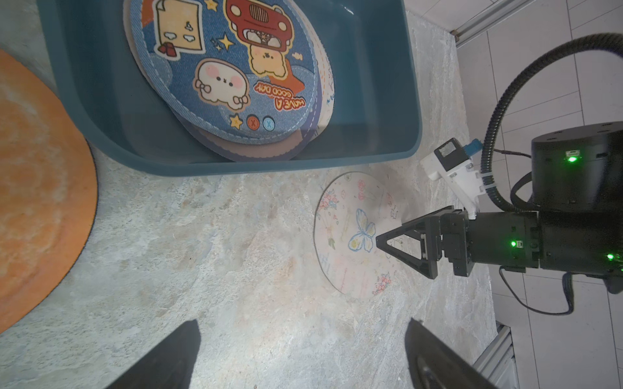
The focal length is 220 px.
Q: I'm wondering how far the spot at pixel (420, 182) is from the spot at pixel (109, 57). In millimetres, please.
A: 446mm
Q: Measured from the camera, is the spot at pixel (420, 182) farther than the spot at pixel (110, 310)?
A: yep
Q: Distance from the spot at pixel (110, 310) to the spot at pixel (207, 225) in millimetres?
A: 91mm
